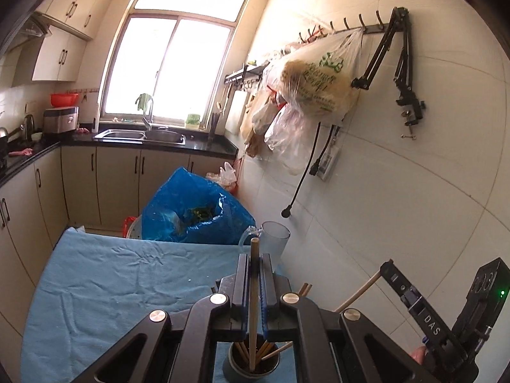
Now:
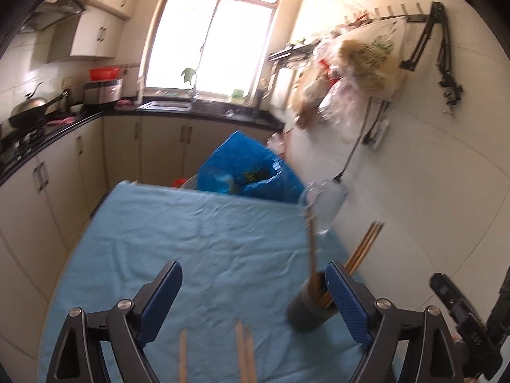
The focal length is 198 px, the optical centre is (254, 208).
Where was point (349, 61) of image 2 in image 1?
[292, 85]
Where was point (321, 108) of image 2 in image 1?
[266, 138]
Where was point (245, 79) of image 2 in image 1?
[200, 102]
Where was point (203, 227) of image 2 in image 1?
[142, 278]
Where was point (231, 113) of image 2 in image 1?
[184, 141]
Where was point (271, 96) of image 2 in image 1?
[226, 120]
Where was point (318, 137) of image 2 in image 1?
[268, 165]
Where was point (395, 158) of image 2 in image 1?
[346, 189]
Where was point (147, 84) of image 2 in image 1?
[106, 110]
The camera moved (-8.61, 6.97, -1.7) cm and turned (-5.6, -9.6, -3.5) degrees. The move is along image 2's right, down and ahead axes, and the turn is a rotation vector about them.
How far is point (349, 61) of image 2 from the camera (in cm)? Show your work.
In image 1: (292, 85)
Lens distortion: too large to triangulate
Depth by eye: about 42.2 cm
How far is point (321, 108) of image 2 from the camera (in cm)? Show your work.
In image 1: (266, 138)
Lens distortion: too large to triangulate
Depth by eye: about 66.4 cm
